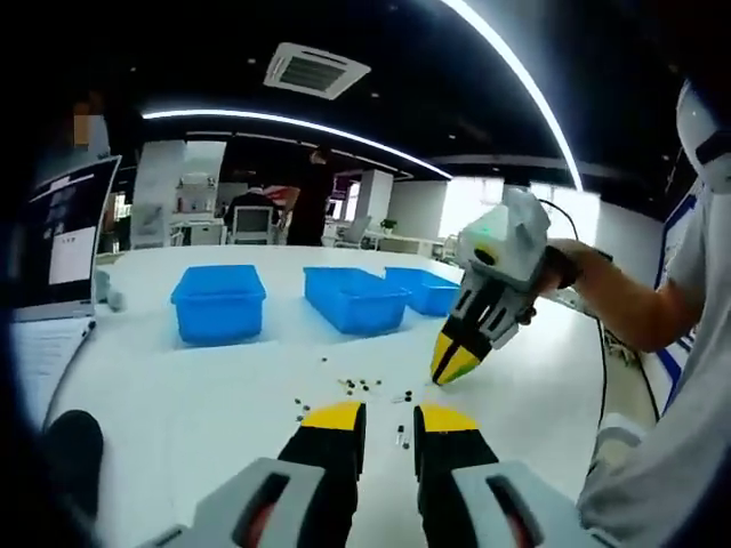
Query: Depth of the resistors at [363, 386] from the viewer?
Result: From where the picture was taken, the resistors at [363, 386] is about 219mm away.
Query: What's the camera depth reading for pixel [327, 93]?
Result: From where the picture was taken, pixel [327, 93] is about 1980mm away.
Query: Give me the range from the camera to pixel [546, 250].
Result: Looking through the camera, pixel [546, 250] is about 206mm away.
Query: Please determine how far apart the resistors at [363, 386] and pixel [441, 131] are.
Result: The 3D distance between the resistors at [363, 386] and pixel [441, 131] comes to 4007mm.
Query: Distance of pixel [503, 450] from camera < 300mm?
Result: yes
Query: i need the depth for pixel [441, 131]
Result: The estimated depth of pixel [441, 131] from the camera is 3057mm.
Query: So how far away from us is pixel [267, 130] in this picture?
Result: Relative to the camera, pixel [267, 130] sits at a depth of 3348mm.
